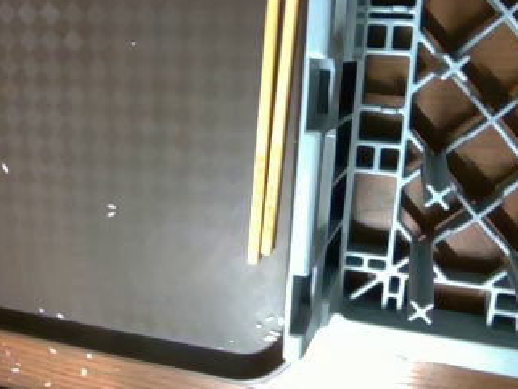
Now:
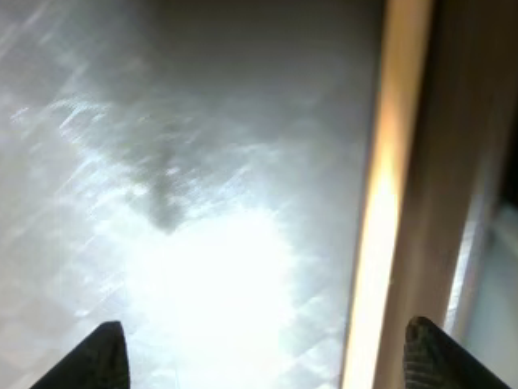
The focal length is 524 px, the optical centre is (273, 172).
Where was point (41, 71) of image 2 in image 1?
out of view
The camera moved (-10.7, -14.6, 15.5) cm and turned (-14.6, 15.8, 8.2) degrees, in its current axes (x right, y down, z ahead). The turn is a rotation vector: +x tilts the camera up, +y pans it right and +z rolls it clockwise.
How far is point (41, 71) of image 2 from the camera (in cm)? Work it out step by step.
In image 1: out of view, so can't triangulate
Depth by eye ≈ 9.9 cm
